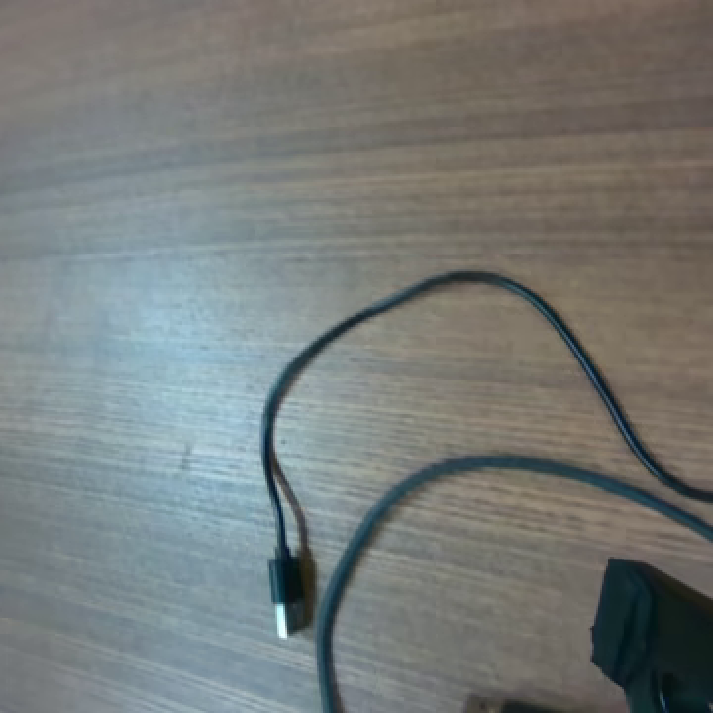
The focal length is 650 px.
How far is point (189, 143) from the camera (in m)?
0.329
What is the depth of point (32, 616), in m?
0.301
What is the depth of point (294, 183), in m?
0.297
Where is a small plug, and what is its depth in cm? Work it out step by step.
Location: (284, 565)
Endpoints: (282, 549), (292, 631)
Size in the image = sqrt((292 - 282)**2 + (631 - 549)**2) = 83 px
True size ~ 3.1 cm
Distance = focal length * true size / size in the image = 650 * 3.1 / 83 = 24.3 cm
